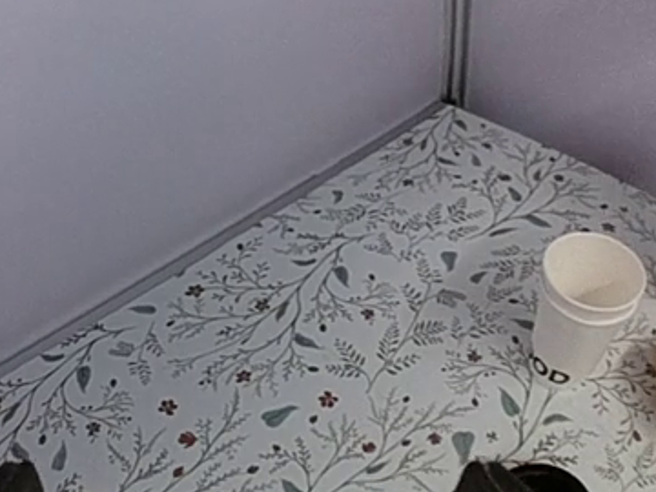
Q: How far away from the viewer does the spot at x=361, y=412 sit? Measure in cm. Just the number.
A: 53.0
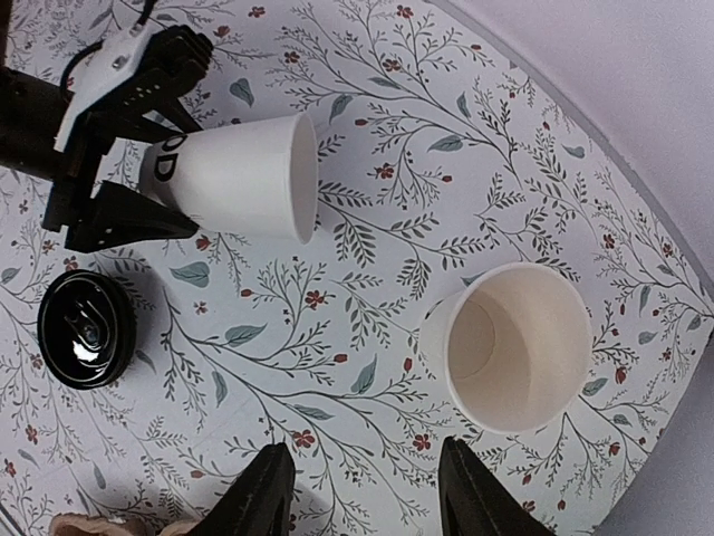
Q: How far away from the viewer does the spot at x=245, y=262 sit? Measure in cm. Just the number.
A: 27.7
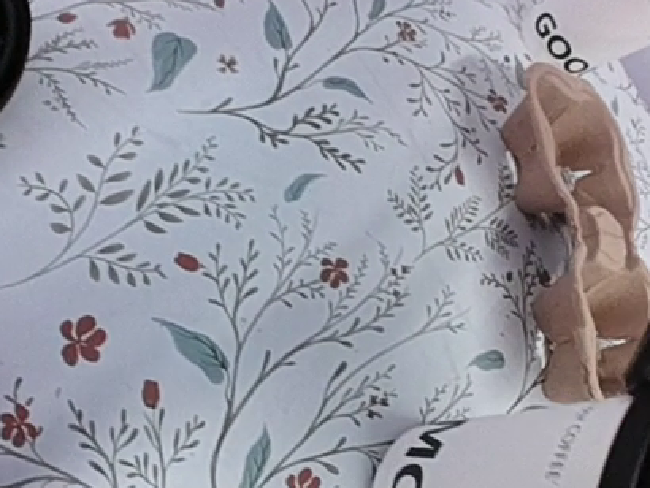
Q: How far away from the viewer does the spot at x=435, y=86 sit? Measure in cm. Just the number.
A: 29.7
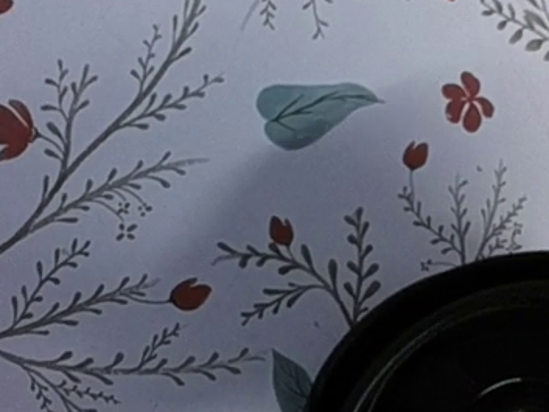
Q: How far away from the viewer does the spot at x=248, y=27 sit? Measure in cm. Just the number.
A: 13.8
